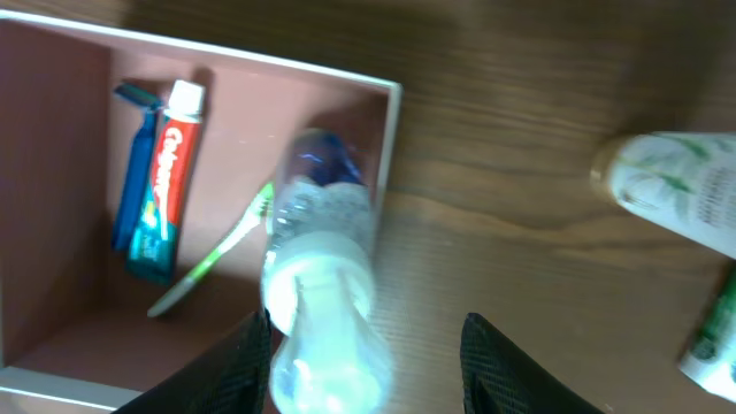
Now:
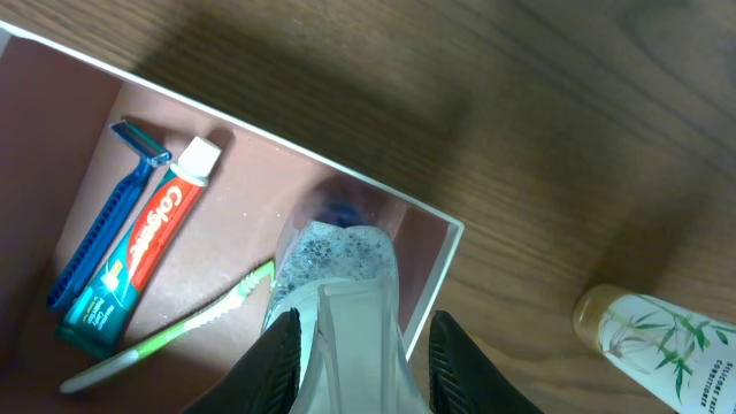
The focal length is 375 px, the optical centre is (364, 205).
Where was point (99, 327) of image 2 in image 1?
[154, 259]
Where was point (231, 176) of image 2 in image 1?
[223, 110]
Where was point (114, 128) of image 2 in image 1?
[116, 91]
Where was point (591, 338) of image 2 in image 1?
[607, 192]
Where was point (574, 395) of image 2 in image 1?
[605, 256]
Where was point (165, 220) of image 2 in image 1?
[174, 159]
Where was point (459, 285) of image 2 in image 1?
[457, 167]
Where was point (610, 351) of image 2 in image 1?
[621, 197]
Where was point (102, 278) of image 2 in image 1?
[142, 218]
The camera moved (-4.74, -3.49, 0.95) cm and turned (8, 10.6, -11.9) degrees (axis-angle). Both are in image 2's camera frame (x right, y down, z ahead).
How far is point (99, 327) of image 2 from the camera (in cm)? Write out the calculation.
In image 1: (154, 259)
Lens distortion: small
Without the rotation = (154, 259) rotated by (-8, -10.6, 11.9) degrees = (30, 265)
Disparity in x = 30 - 99 = -69 px
Pixels from centre = 30 - 364 = -334 px
Depth = (focal length · move right - pixels from centre · move ahead) / disparity = (375 · (-4.74) - (-334) · 0.95) / (-69) = (-1777.5 - (-317.3)) / (-69) = -1460.2 / (-69) = 21.2 cm
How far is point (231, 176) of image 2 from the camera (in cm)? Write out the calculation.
In image 1: (223, 110)
Lens distortion: small
Without the rotation = (223, 110) rotated by (-8, -10.6, 11.9) degrees = (163, 123)
Disparity in x = 163 - 231 = -68 px
Pixels from centre = 163 - 364 = -201 px
Depth = (focal length · move right - pixels from centre · move ahead) / disparity = (375 · (-4.74) - (-201) · 0.95) / (-68) = (-1777.5 - (-190.95)) / (-68) = -1586.55 / (-68) = 23.3 cm
